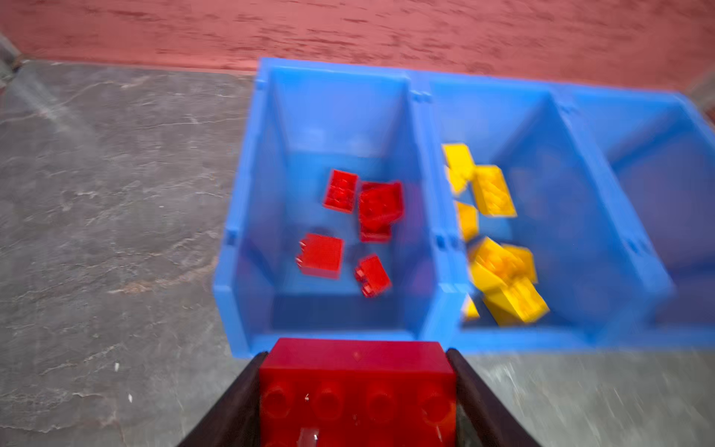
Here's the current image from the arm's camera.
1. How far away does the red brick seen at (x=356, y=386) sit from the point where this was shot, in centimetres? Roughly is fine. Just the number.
8
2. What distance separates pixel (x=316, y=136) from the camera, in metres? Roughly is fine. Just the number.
0.30
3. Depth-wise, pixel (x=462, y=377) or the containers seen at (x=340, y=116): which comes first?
pixel (x=462, y=377)
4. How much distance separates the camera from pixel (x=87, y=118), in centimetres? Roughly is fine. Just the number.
33
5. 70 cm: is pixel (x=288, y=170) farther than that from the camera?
No.
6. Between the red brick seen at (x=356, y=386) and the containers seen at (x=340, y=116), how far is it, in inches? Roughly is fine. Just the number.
10
